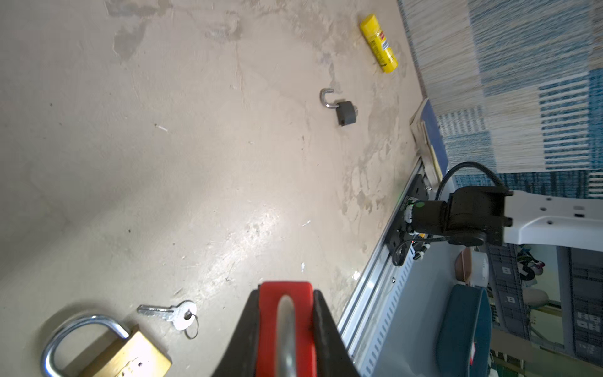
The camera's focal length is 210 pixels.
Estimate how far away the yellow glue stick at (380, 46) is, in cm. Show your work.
Real size ≈ 9.9 cm
Opposite edges: (365, 18), (393, 70)
Apparent size = sqrt((393 - 365)^2 + (70 - 18)^2) = 59 px
Depth = focal length * real size / apparent size = 210 * 9.9 / 59 = 35.2 cm
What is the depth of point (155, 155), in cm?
16.9
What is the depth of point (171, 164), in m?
0.176
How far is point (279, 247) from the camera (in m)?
0.240
